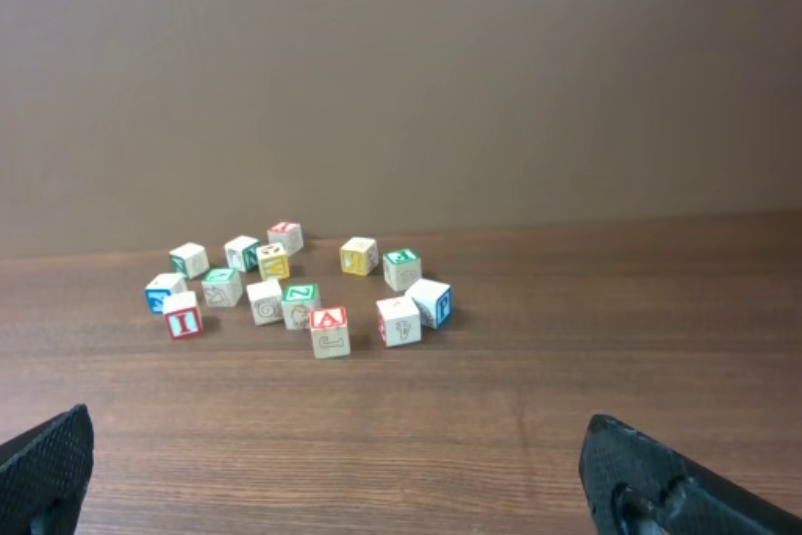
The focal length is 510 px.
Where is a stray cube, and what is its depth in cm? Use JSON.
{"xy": [430, 293], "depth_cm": 44.0}
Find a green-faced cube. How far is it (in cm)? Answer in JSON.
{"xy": [302, 301], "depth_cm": 45.6}
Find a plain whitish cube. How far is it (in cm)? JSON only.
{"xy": [399, 329], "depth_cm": 41.9}
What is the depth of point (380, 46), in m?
0.540
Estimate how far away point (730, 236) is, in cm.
52.9
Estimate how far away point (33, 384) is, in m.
0.436
